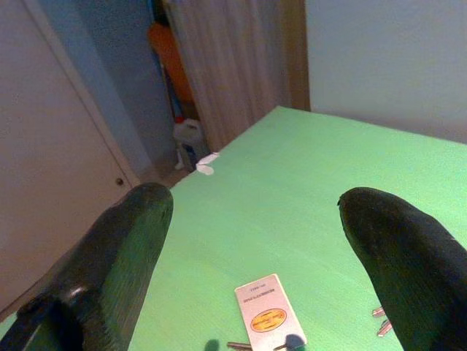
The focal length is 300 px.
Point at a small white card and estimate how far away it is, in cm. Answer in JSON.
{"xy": [268, 321], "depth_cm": 29.7}
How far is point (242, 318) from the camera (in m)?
0.305
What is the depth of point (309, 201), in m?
0.410
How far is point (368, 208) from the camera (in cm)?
8.6
